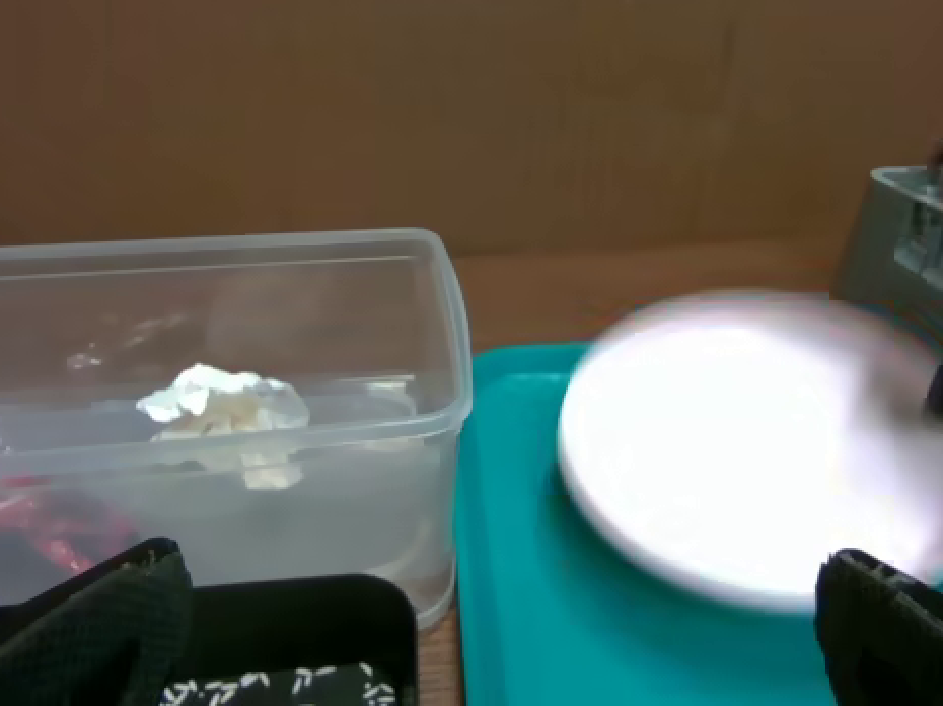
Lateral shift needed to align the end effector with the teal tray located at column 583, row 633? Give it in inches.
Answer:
1.3 right
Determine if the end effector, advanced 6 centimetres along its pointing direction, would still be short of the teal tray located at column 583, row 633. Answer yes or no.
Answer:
yes
